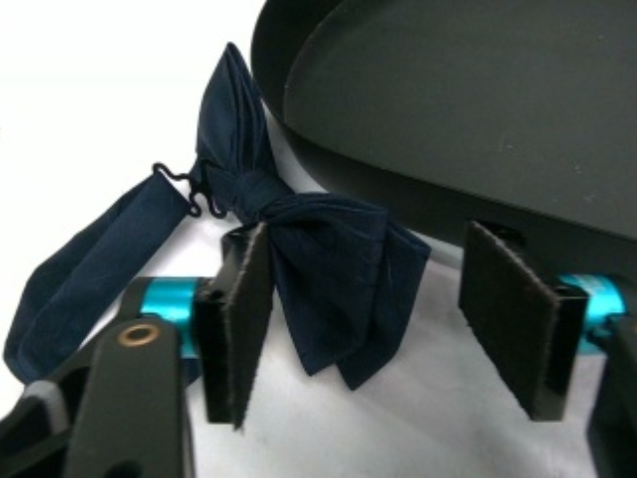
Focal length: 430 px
Input: From the camera's viewpoint, is the surface at (500, 401) closer in than the surface at (494, 285)? Reply YES or NO.
Output: NO.
Input: distance camera the surface at (488, 349)
Report lengths in m. A rough figure will do.
Output: About 0.08 m.
Input: How far from the camera would you say the surface at (357, 279) is? Report lengths in m. A rough figure will do.
Output: About 0.10 m.
Input: the depth at the surface at (405, 359)? Report lengths in m. A rough figure will do.
Output: About 0.11 m.
Input: Depth estimate for the surface at (66, 204), please. Report lengths in m. A rough figure will do.
Output: About 0.19 m.
Input: how about the surface at (221, 377), is it farther than 0.036 m from the camera
Reply YES or NO.
Output: YES.
